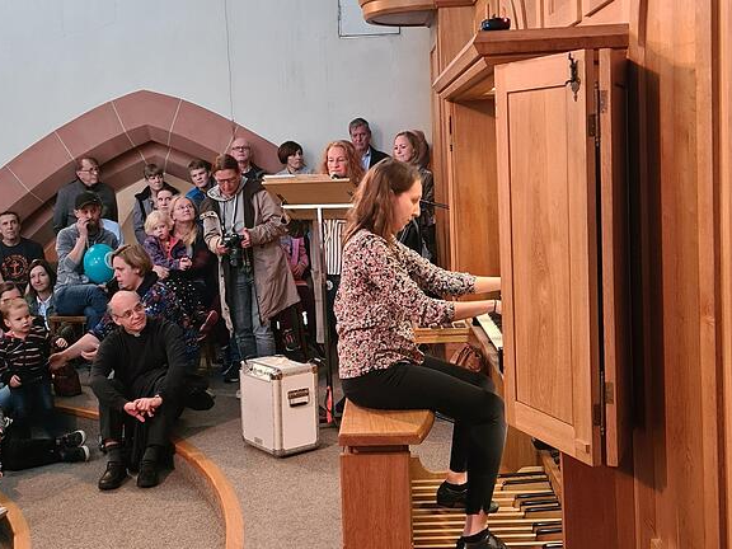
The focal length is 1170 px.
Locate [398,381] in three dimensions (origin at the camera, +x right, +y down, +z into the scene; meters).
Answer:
(0.10, 0.33, 3.62)

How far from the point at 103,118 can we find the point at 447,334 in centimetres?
437

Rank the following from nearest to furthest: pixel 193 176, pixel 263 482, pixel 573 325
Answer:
pixel 573 325, pixel 263 482, pixel 193 176

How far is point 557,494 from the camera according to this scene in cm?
405

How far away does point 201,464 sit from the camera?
520cm

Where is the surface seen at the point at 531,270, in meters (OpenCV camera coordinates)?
(0.41, -0.01, 2.89)

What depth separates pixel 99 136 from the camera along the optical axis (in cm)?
811

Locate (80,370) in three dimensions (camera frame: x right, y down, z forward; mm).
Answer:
(-1881, 633, 7715)

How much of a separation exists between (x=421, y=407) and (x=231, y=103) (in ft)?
15.6

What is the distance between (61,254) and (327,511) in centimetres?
332

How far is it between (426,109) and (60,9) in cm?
264

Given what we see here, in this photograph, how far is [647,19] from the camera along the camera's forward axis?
2.61 m

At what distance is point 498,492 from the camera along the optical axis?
4.16 meters

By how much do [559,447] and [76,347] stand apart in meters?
4.17

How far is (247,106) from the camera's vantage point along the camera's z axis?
7978 mm

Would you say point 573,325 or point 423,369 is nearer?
point 573,325

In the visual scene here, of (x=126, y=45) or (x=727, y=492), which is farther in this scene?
(x=126, y=45)

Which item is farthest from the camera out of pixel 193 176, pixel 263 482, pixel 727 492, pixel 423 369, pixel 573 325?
pixel 193 176

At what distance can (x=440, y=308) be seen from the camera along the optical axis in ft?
11.6

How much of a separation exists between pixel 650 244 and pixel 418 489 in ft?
6.05

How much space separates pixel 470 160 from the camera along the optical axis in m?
4.75

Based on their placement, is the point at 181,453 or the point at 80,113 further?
the point at 80,113

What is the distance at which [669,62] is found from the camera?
249 cm
